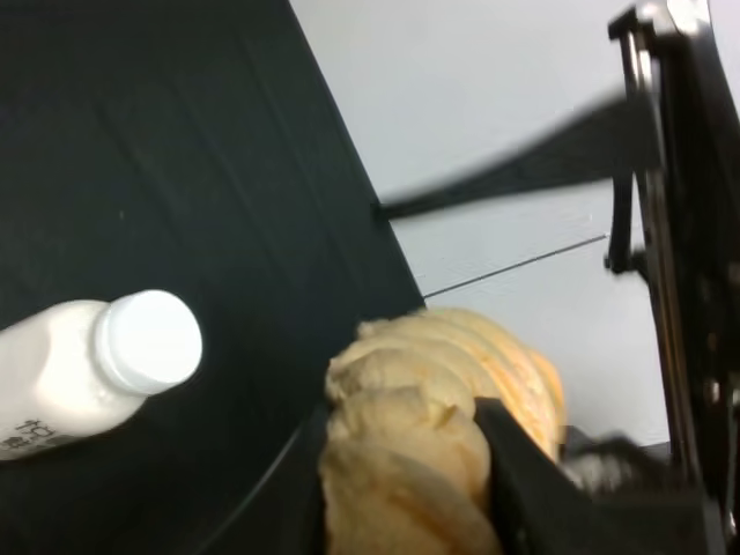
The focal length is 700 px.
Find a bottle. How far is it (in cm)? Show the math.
Position in the image: (83, 363)
Edges: (71, 302), (110, 428)
Apparent size = sqrt((110 - 71)^2 + (428 - 302)^2) = 132 px
Physical size ≈ 4.8 cm
Distance from the camera = focal length * physical size / apparent size = 700 * 4.8 / 132 = 25.5 cm
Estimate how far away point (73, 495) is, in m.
0.343
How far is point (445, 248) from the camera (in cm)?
80.7
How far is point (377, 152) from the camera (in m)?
0.807
